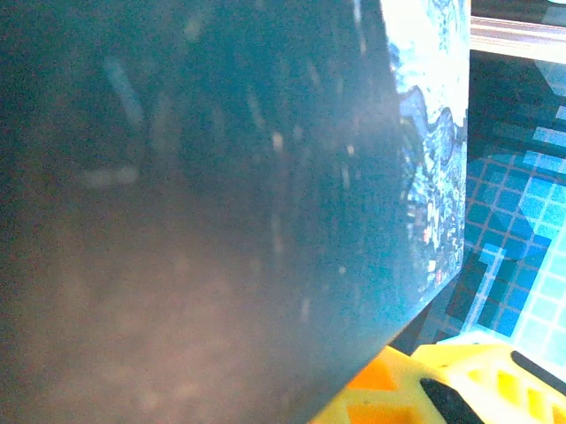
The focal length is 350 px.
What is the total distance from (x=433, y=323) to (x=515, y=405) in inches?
21.50

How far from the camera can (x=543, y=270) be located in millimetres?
554

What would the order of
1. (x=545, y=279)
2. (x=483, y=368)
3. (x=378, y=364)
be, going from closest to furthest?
1. (x=378, y=364)
2. (x=483, y=368)
3. (x=545, y=279)

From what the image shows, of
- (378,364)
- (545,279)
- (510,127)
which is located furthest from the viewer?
(510,127)

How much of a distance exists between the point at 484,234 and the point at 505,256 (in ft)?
0.16

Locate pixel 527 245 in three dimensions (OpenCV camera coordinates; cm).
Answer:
(40.7, 5.6, 56.6)

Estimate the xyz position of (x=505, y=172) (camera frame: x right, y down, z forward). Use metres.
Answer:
(0.385, -0.067, 0.590)

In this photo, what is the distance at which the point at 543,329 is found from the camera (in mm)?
545

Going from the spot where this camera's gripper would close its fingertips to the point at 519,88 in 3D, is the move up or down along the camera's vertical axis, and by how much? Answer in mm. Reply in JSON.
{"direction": "up", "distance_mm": 249}

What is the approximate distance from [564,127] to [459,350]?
63.3 centimetres

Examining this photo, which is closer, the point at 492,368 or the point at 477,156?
the point at 492,368

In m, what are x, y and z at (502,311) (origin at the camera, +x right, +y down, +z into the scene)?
(0.367, 0.167, 0.569)

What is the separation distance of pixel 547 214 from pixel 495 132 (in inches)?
6.39

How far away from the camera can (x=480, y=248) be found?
0.59m

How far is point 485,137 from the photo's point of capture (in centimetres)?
60.8

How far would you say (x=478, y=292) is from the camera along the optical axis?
58.6cm

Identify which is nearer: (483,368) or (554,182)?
(483,368)

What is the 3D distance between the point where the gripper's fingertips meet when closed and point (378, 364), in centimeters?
3.3

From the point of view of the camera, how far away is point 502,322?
567mm

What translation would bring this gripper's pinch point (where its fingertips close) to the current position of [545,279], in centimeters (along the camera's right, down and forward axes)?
(42.4, 7.6, 45.9)

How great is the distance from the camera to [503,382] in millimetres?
114

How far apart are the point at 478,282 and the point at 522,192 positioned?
170 mm

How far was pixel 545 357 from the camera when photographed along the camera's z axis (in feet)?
1.77

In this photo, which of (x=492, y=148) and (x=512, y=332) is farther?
(x=492, y=148)

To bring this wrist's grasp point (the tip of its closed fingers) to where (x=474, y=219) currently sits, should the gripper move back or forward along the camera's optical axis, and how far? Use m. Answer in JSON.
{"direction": "forward", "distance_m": 0.507}

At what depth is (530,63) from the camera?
592 mm

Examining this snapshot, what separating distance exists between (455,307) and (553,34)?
47.9 centimetres
